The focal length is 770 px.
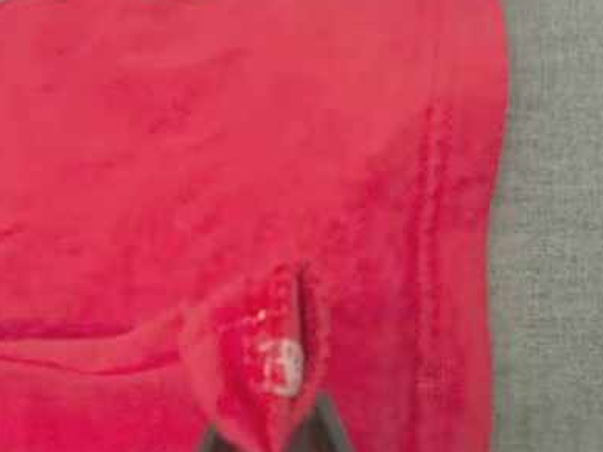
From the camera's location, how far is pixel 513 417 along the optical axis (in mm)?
171

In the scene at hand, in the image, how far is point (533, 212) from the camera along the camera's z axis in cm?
19.7

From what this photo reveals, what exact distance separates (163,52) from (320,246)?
102 millimetres

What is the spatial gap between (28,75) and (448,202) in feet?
0.520

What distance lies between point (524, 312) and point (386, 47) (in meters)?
0.090

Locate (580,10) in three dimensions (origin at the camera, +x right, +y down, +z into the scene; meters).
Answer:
(0.082, -0.063, 0.232)

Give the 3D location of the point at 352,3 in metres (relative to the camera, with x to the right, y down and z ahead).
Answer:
(0.015, -0.068, 0.241)

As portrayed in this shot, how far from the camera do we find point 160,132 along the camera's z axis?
0.236m

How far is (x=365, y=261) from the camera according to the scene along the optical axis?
0.187 metres

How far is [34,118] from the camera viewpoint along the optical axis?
0.255 metres

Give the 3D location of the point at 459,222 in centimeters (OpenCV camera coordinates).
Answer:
(3.9, 0.0, 19.3)

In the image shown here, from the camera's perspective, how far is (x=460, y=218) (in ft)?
0.637

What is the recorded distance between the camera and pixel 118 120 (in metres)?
0.244

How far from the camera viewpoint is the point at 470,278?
0.610ft

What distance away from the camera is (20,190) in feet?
0.771
